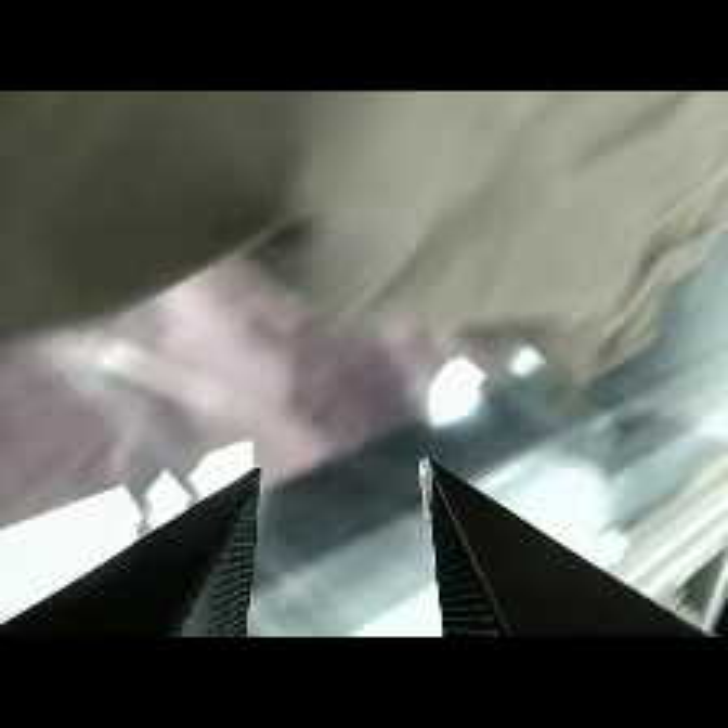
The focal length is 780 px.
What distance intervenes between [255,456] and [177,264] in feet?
0.26

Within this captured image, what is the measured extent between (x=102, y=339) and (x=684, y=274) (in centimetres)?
31.7

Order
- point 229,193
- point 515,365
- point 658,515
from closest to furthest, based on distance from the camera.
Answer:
point 229,193 → point 515,365 → point 658,515

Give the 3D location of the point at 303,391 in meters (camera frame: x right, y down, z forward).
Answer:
(-0.012, 0.005, 0.272)

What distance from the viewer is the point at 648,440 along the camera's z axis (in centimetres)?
43.9

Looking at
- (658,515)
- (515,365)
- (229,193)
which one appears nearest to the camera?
(229,193)

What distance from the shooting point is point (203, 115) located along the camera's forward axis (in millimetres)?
203

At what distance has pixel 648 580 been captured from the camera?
47.4 centimetres

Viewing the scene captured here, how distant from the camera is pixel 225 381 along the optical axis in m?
0.25

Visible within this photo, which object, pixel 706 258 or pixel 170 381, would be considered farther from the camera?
pixel 706 258

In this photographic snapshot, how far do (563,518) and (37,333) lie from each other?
294 millimetres

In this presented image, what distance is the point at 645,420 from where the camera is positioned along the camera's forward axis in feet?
1.46

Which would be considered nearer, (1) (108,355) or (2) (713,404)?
(1) (108,355)

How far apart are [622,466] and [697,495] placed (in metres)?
0.12

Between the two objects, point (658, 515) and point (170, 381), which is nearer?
point (170, 381)

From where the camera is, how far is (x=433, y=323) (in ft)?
0.98

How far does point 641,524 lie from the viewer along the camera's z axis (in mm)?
466

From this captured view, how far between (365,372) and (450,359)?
0.04 metres

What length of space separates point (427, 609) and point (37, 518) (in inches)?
7.56

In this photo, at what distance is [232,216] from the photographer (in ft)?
0.73

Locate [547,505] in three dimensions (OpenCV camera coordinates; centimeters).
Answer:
(10.5, 6.5, 39.5)

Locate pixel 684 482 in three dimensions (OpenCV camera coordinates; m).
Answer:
(0.213, 0.066, 0.483)

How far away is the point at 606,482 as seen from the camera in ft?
1.37
